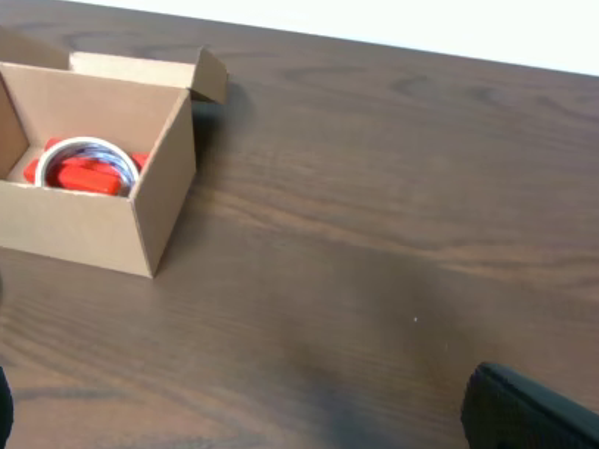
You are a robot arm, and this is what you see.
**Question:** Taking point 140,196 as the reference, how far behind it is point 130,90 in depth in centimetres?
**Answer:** 6.3 cm

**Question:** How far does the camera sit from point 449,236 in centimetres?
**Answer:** 45.3 cm

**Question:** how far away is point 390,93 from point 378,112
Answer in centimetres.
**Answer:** 4.1 cm

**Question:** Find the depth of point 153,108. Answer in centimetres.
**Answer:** 40.8 cm

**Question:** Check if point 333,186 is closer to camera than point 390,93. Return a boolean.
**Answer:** true

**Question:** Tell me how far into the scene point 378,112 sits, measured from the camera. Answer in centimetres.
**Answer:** 56.2 cm

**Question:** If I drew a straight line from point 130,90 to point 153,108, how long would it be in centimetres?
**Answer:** 2.5 cm

